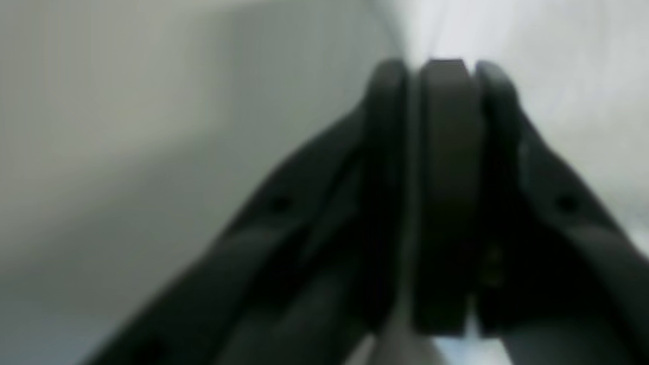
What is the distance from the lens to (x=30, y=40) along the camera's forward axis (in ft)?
0.57

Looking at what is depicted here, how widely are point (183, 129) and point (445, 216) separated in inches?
3.49

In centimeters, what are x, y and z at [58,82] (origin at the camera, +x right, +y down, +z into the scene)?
(-6.4, -2.5, 17.0)

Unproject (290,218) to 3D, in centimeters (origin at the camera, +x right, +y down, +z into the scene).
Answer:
(-0.4, 0.4, 8.3)

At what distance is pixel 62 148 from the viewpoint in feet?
0.55

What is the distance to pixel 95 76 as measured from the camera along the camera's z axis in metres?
0.17

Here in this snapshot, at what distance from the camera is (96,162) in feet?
0.55

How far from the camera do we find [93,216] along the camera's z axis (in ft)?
0.55

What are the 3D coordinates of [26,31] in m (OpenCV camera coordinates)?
(-0.073, -0.038, 0.173)

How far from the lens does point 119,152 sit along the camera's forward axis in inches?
6.50

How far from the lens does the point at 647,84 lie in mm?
143

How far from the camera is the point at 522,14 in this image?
0.15 m

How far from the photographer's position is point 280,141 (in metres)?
0.15
